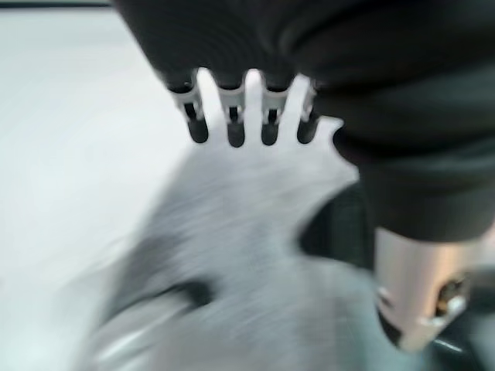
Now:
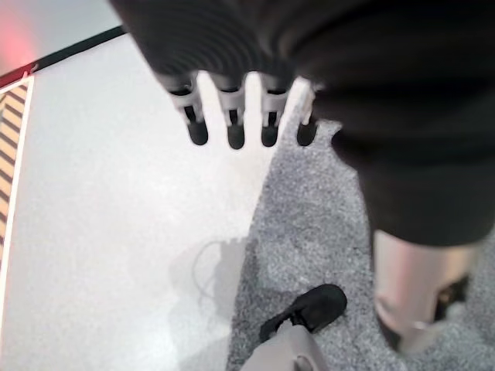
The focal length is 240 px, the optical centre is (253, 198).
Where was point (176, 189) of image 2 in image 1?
[29, 207]
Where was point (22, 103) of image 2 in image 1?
out of view
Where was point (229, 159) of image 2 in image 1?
[106, 184]
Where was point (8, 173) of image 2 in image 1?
out of view
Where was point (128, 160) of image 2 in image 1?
out of view
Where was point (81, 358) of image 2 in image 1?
out of view
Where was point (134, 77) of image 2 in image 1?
[12, 60]
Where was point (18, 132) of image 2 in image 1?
out of view
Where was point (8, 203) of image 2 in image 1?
out of view
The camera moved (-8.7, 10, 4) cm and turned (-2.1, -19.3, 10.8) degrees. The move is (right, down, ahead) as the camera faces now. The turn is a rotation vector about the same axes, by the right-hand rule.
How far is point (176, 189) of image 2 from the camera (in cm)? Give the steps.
Match in image 1: (29, 207)
Lens distortion: small
Without the rotation = (29, 207) rotated by (2.1, 19.3, -10.8) degrees = (151, 224)
Parallax in y = 224 - 189 = 35 px
Pixels from centre = 224 - 198 = 26 px
Depth = (focal length × move down - pixels from centre × move ahead) / parallax = (240 × 10 - 26 × 4) / 35 = (2400 - 104) / 35 = 2296 / 35 = 65.6 cm
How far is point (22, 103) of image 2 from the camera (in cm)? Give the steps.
Match in image 1: out of view, so can't triangulate
Estimated depth ≈ 82.6 cm
